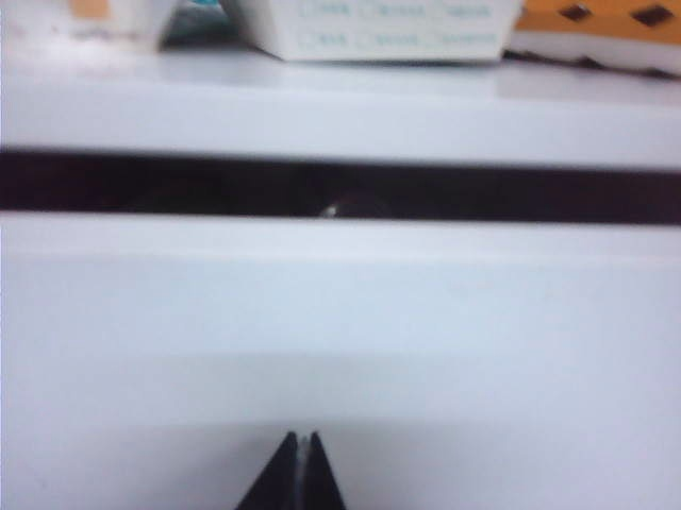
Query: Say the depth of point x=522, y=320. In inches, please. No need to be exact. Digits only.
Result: 4
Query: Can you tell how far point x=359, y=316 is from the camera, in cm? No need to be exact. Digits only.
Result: 11
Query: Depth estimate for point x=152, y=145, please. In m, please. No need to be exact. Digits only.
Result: 0.14
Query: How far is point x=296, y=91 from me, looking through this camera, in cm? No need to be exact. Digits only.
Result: 14
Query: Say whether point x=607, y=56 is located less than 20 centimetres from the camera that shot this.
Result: no
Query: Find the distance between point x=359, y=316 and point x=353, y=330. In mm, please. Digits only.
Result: 4
